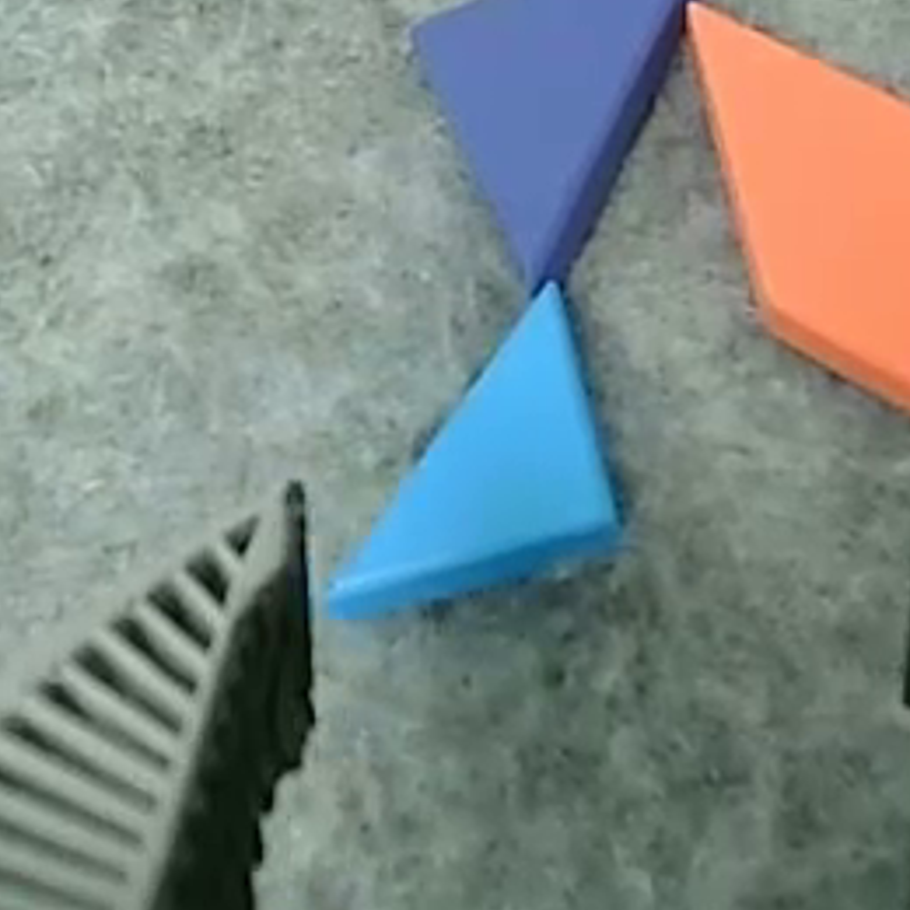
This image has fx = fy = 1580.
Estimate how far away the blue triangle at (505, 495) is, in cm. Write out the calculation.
True size ≈ 2.3 cm
Edges: (432, 441), (587, 555)
Size in the image = sqrt((587 - 432)^2 + (555 - 441)^2) = 192 px
Depth = focal length * true size / size in the image = 1580 * 2.3 / 192 = 18.9 cm
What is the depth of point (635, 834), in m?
0.168
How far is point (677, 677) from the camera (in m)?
0.175
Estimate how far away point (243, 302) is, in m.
0.208
